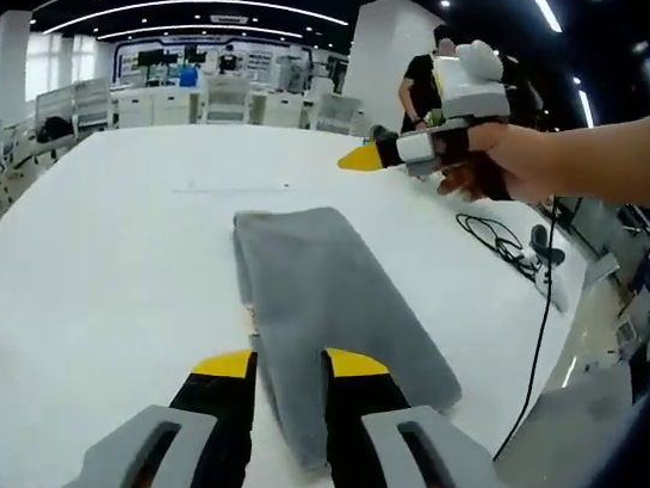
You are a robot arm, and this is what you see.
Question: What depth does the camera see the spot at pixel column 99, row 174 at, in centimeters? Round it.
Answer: approximately 40 centimeters

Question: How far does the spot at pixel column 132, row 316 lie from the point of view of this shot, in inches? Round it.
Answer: approximately 8 inches

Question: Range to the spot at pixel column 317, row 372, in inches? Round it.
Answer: approximately 8 inches

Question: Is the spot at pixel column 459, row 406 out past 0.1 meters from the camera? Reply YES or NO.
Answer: YES

